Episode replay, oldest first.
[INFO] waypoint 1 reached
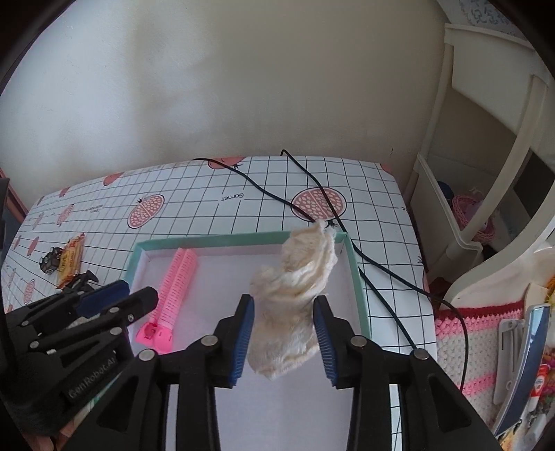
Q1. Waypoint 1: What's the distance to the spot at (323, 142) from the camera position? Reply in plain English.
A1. 366 millimetres.

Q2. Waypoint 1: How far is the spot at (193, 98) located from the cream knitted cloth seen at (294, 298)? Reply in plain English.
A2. Around 399 millimetres, point to point.

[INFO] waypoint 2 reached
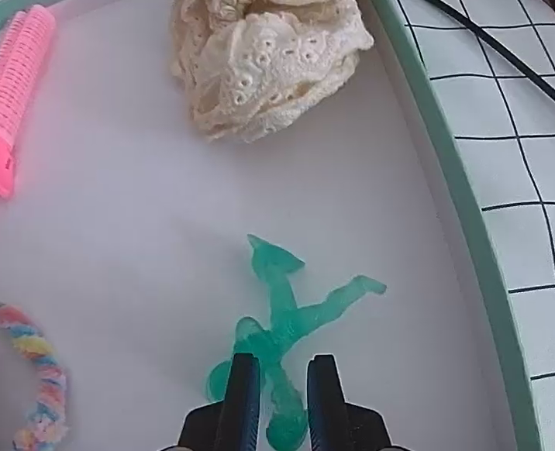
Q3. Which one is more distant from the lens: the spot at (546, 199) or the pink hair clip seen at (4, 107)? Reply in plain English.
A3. The pink hair clip seen at (4, 107) is further away.

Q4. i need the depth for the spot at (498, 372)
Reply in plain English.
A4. The camera is 120 millimetres from the spot at (498, 372).

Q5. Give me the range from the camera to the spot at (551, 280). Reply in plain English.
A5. I'd estimate 141 millimetres.

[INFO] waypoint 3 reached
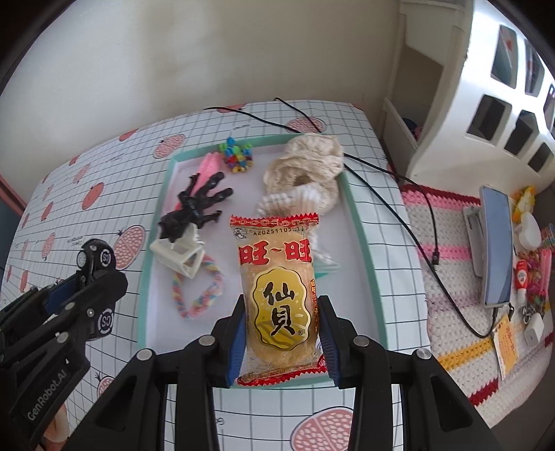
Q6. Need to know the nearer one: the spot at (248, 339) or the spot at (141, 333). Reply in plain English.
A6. I'd say the spot at (248, 339).

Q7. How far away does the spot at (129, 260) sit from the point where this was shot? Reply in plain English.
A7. Roughly 236 millimetres from the viewpoint.

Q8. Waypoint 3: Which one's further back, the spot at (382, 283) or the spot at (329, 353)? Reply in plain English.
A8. That would be the spot at (382, 283).

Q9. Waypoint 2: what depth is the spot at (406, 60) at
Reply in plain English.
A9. Looks like 153 millimetres.

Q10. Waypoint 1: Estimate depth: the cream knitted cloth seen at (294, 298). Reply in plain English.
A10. Approximately 117 millimetres.

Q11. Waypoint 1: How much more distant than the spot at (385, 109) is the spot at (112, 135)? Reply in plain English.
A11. Around 64 millimetres, I think.

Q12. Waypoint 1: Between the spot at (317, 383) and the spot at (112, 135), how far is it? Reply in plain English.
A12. That's roughly 625 millimetres.

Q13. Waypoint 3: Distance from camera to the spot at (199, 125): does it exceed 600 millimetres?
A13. No

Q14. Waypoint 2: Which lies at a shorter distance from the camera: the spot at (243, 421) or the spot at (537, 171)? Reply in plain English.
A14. The spot at (243, 421) is the nearer one.

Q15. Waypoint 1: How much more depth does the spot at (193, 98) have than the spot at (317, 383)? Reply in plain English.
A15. The spot at (193, 98) sits 160 millimetres further back.

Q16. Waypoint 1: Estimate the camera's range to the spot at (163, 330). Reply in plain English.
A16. 158 millimetres, roughly.

